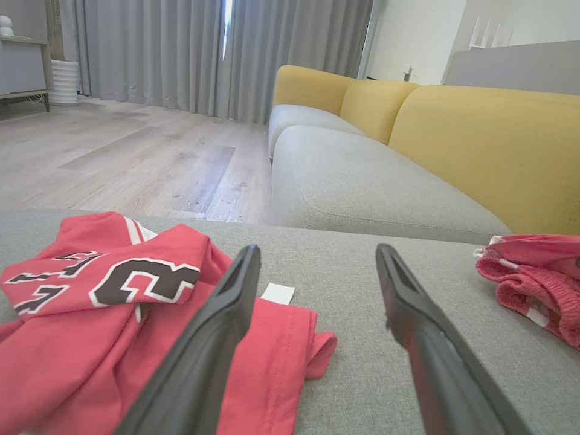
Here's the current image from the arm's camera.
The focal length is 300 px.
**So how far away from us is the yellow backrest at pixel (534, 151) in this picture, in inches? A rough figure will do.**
27 in

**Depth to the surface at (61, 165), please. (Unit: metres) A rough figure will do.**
1.47 m

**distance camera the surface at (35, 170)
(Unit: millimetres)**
1370 mm

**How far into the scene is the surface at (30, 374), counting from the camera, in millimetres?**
128 mm

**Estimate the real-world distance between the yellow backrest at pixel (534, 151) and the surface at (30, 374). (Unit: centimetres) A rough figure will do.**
96 cm

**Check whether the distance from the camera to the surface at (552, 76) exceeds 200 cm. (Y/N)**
N

